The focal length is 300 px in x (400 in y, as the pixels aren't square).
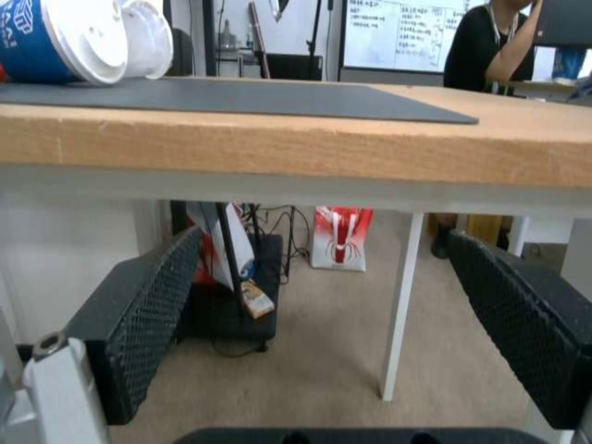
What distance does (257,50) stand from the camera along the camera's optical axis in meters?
2.523

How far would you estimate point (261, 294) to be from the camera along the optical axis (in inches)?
47.90

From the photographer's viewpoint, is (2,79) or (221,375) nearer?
(2,79)

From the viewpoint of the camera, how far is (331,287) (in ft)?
4.845

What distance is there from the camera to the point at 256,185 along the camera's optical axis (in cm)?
18.1

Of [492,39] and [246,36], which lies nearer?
[492,39]

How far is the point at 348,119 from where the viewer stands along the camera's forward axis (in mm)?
192

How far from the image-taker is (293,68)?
2644 millimetres

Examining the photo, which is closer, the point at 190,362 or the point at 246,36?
the point at 190,362

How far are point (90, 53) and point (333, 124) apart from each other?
265 millimetres

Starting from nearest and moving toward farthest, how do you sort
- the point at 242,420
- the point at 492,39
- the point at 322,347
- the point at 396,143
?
1. the point at 396,143
2. the point at 242,420
3. the point at 322,347
4. the point at 492,39

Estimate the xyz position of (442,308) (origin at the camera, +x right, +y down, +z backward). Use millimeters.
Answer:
(664, 299, -1358)

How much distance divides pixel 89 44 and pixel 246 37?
2.497 meters

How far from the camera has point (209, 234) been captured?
3.541 feet

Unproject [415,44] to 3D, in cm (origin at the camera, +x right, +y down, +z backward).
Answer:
(95.4, -107.1, -238.5)

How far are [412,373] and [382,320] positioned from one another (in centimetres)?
25.3

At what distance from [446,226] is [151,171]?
1868mm

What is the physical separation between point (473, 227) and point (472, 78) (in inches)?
23.97

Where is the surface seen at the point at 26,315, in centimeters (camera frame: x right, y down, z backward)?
(-90.5, 23.6, -98.6)

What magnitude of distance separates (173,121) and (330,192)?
9.4cm

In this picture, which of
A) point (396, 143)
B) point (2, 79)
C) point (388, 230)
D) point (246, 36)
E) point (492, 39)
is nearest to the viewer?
point (396, 143)

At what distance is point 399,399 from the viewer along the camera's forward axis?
96.9 centimetres

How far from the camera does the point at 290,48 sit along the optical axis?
2591 millimetres
